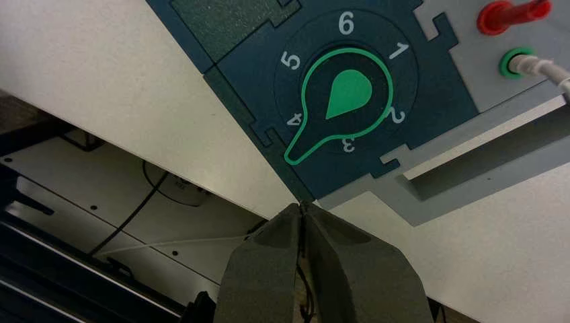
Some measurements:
> What distance separates the spot at pixel [367, 110] from the knob @ [347, 95]?
Just about 1.2 centimeters.
> What margin of depth does the spot at pixel [133, 171] have over the spot at pixel [367, 110]?
The spot at pixel [133, 171] is 40.7 centimeters farther back.
> How far back from the knob @ [347, 95] is the spot at pixel [386, 126] along the optical axis?
It's 2.0 centimeters farther away.
